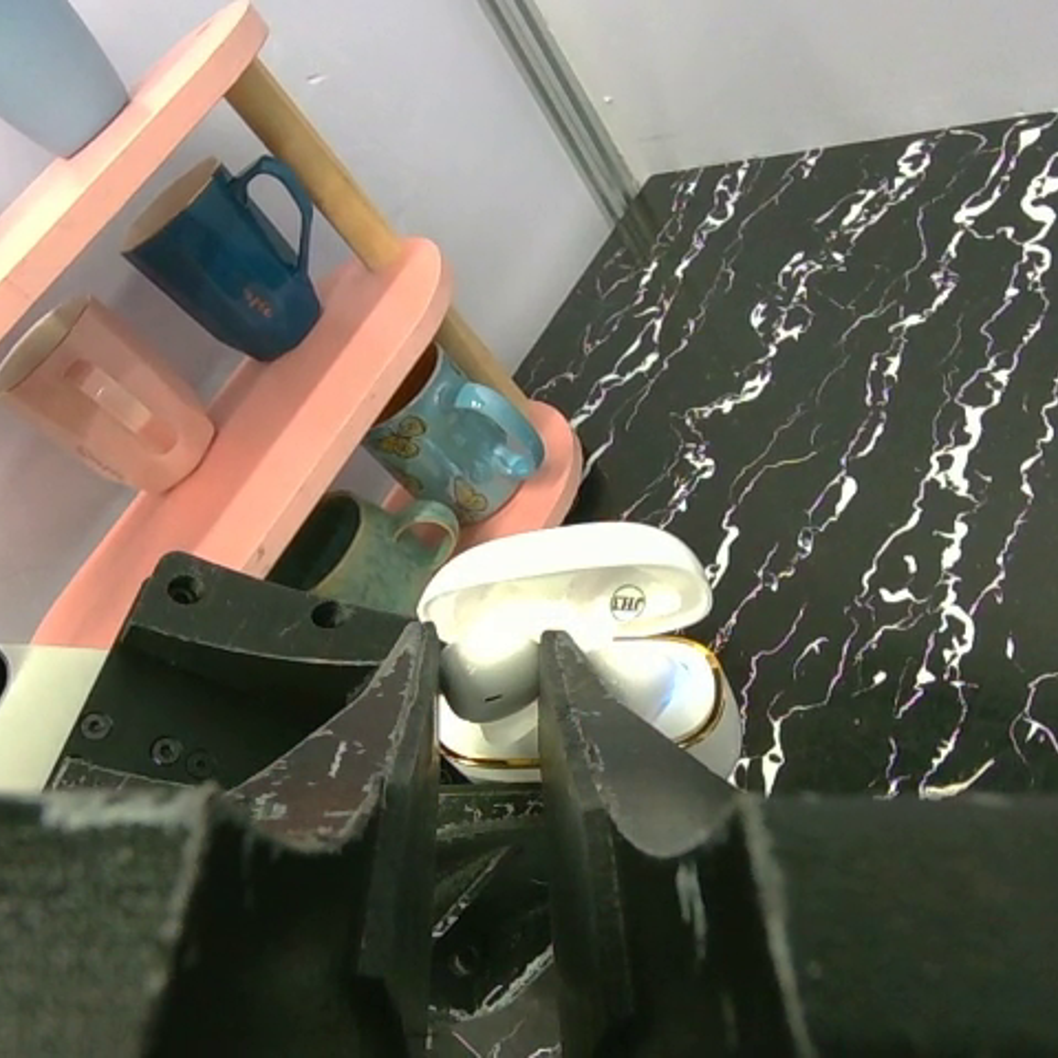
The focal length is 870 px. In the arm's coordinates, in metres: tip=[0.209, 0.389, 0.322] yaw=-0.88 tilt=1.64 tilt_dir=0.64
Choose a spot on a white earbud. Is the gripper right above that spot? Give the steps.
White earbud: at (501, 679)
Where the gripper would land: (949, 1055)
Offset right in the picture ~ 0.001 m
Offset up in the picture ~ -0.006 m (measured in the arm's xy plane; from this camera angle, the point appears above the landing spot)
Picture right, in the arm's axes = (cos(yaw), sin(yaw)) = (cos(-0.88), sin(-0.88)) = (0.637, -0.771)
Picture up, in the arm's axes = (-sin(yaw), cos(yaw)) = (0.771, 0.637)
Move = offset right * picture right + offset up * picture up = 0.001 * (0.637, -0.771) + (-0.006) * (0.771, 0.637) = (-0.004, -0.005) m
Target = tip + move = (0.209, 0.389) + (-0.004, -0.005) = (0.205, 0.384) m
Distance to move = sqrt((-0.004)**2 + (-0.005)**2) = 0.006 m
Lined up (within 0.02 m)? 0.006 < 0.02, so yes
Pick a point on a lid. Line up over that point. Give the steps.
Lid: at (567, 583)
Where the gripper would land: (949, 1055)
Offset right in the picture ~ 0.014 m (measured in the arm's xy plane; from this camera angle, the point appears left of the landing spot)
Offset up in the picture ~ 0.011 m
Picture right, in the arm's axes = (cos(yaw), sin(yaw)) = (cos(-0.88), sin(-0.88)) = (0.637, -0.771)
Picture up, in the arm's axes = (-sin(yaw), cos(yaw)) = (0.771, 0.637)
Move = offset right * picture right + offset up * picture up = 0.014 * (0.637, -0.771) + 0.011 * (0.771, 0.637) = (0.017, -0.004) m
Target = tip + move = (0.209, 0.389) + (0.017, -0.004) = (0.226, 0.385) m
Distance to move = sqrt(0.017**2 + (-0.004)**2) = 0.017 m
Lined up to begin with (within 0.02 m)? 0.017 < 0.02, so yes
